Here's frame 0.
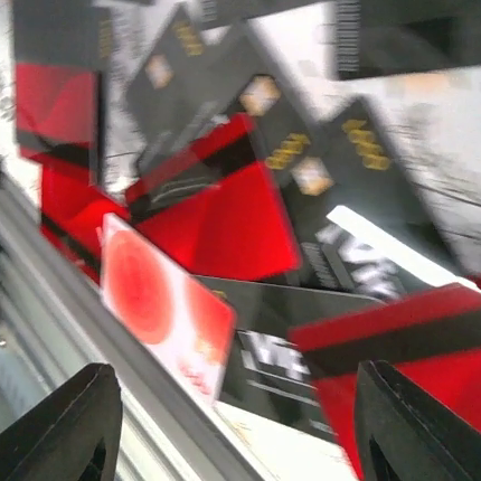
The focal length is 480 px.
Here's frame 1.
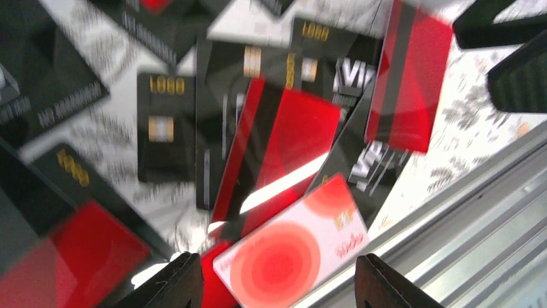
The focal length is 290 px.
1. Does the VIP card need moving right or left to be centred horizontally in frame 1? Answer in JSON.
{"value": "right"}
